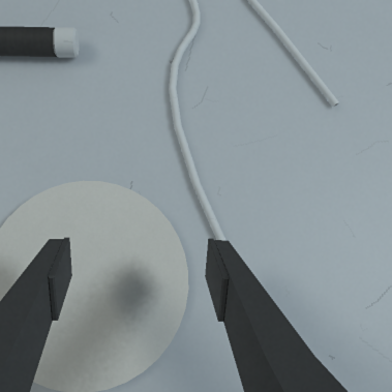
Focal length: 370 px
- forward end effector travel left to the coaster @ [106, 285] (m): 0.02
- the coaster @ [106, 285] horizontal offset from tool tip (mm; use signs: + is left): 14
